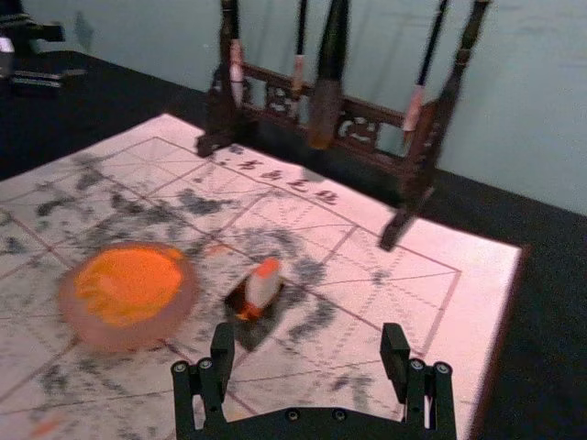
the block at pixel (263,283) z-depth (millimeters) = 202
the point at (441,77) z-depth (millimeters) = 394
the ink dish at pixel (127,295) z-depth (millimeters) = 259
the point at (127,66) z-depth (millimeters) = 685
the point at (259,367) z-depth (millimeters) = 242
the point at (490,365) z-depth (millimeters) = 248
